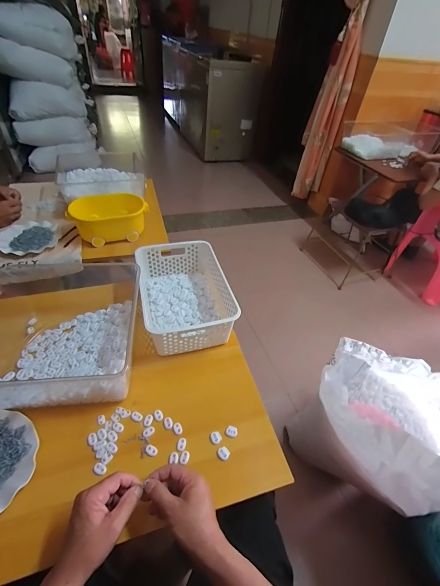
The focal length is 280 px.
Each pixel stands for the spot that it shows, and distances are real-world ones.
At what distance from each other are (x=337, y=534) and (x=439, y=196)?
148.4cm

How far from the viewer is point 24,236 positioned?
905 millimetres

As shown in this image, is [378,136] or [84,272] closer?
[84,272]

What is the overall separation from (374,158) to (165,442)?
1.898 meters

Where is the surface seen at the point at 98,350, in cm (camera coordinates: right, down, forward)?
(-27.4, 12.9, 63.3)

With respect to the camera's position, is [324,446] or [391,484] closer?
[391,484]

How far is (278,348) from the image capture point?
4.669 ft

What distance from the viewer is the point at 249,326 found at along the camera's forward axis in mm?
1469

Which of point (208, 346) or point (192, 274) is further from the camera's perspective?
point (192, 274)

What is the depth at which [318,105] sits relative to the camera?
1.920 metres

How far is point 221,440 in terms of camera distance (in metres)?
0.530

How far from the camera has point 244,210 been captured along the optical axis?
2176 millimetres

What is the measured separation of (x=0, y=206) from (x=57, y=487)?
2.995ft

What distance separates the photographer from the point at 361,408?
0.889 m

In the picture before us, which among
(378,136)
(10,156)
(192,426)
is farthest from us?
(10,156)

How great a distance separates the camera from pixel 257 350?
4.664 ft

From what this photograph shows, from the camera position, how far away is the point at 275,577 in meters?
0.477

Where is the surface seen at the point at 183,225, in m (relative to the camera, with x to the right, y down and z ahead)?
(-0.263, -0.483, 2.044)

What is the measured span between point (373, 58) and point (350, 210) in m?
0.870

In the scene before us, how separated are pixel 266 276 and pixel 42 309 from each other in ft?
3.699

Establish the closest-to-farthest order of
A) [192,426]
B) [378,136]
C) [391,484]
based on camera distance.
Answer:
[192,426]
[391,484]
[378,136]

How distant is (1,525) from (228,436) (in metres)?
0.376

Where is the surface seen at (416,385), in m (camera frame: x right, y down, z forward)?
(0.637, 0.299, 0.911)
